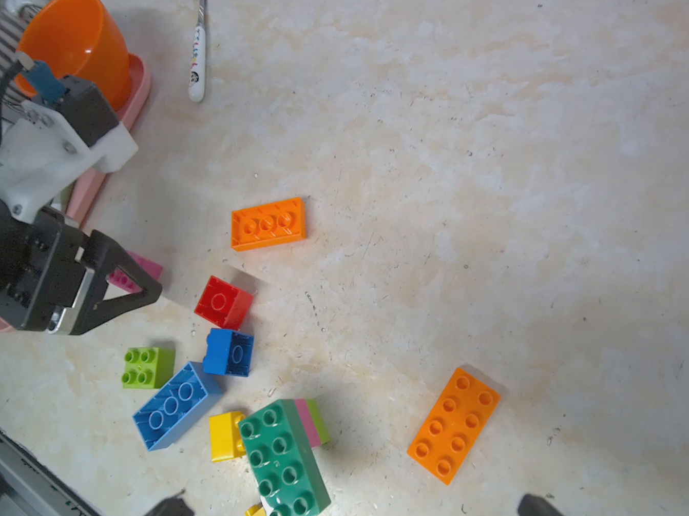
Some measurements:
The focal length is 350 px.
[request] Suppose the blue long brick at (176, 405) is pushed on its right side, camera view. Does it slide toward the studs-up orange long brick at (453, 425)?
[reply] No
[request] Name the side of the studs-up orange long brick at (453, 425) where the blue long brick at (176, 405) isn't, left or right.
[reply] Right
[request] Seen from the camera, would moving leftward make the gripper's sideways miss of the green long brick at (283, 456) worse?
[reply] No
